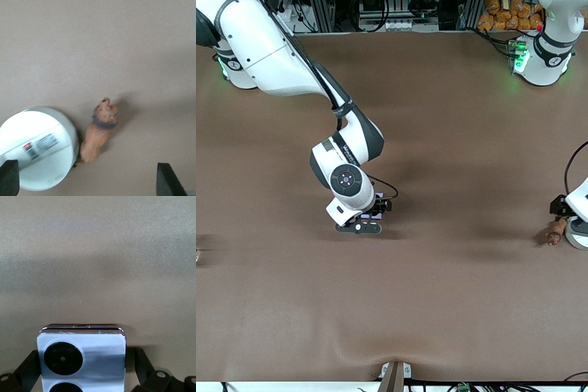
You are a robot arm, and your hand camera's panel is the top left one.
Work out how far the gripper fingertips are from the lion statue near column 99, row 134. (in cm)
approximately 12.7 cm

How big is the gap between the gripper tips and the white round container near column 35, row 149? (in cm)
approximately 19.6 cm

